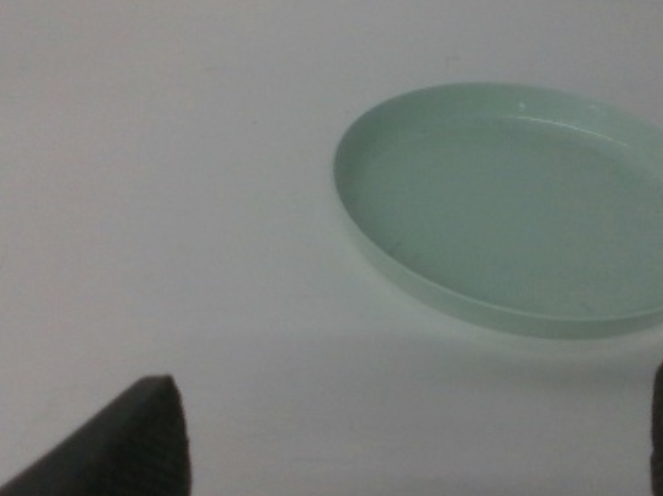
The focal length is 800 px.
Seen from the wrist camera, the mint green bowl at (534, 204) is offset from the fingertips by 59 millimeters to the right.
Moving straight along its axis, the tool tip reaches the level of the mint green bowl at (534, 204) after 258 millimeters.
